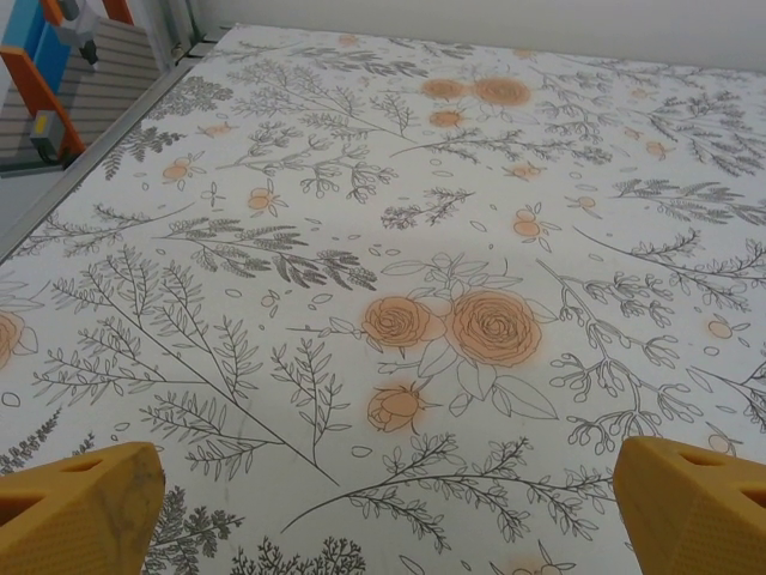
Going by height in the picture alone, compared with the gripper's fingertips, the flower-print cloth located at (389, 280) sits higher.
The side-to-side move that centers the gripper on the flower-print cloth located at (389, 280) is 2 mm to the right.
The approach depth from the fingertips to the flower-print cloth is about 127 mm.
